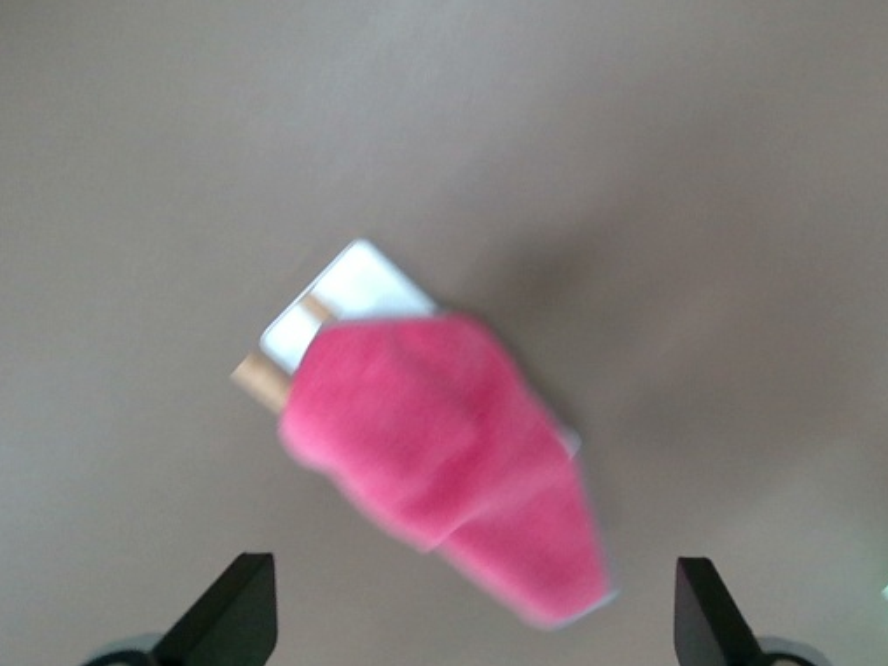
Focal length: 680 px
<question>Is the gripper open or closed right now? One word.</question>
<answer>Open</answer>
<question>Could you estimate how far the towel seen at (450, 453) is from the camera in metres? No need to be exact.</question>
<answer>0.40</answer>
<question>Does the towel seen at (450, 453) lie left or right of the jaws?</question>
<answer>left</answer>
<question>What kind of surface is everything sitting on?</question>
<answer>It's a plain, smooth grey-beige surface.</answer>
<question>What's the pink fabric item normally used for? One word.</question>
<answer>Wiping</answer>
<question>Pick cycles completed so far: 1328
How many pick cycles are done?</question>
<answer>1328 pick cycles</answer>
